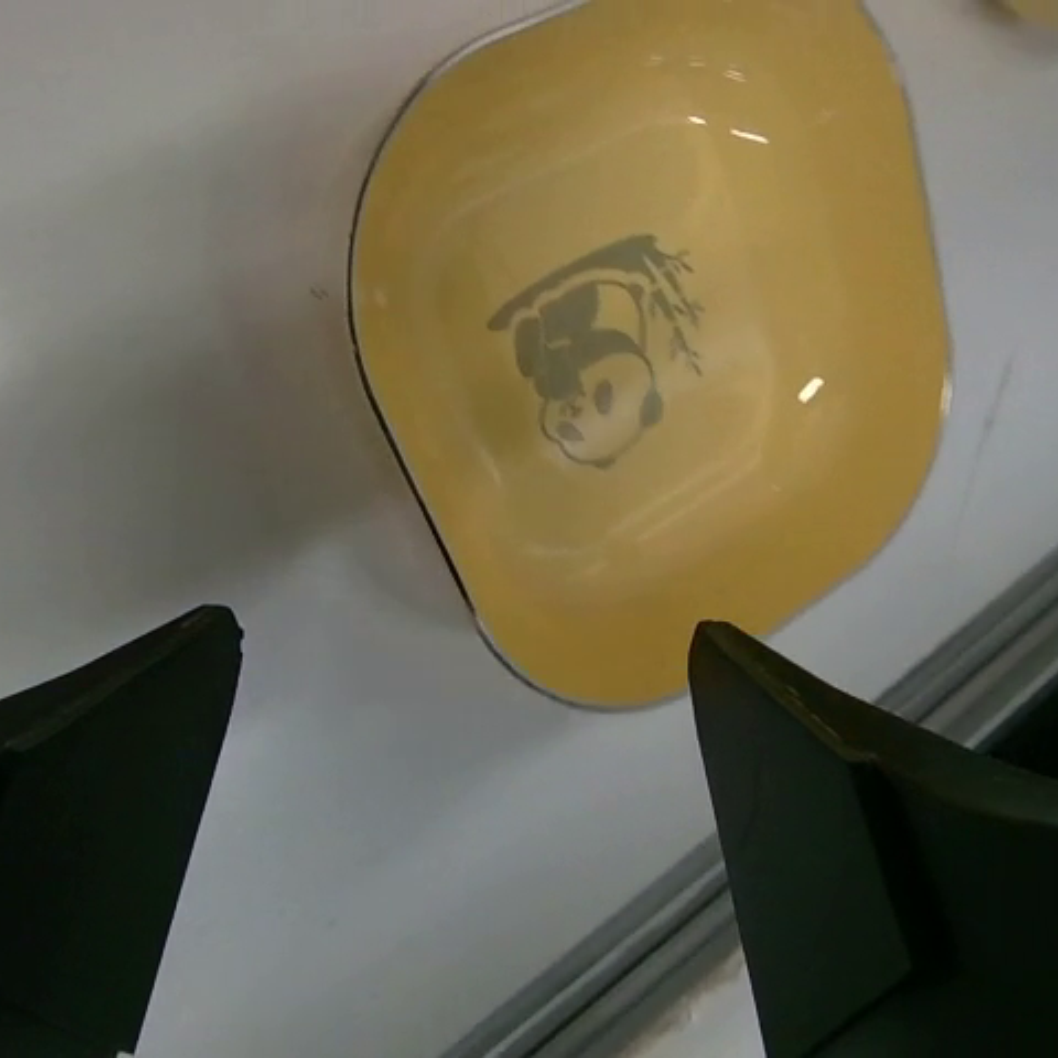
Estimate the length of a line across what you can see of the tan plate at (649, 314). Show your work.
Real span ≈ 14.0 cm
Edge pixels: (390, 435), (930, 242)
Span in the image = √((930 - 390)² + (435 - 242)²) = 573 px
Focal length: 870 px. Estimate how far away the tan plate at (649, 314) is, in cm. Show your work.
Distance = focal length · real span / span in the image = 870 · 14.0 / 573 = 21.3 cm
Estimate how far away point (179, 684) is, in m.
0.12
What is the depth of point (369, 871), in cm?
21.4
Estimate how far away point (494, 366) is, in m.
0.20
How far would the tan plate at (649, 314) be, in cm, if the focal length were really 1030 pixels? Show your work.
Distance = focal length · real span / span in the image = 1030 · 14.0 / 573 = 25.2 cm
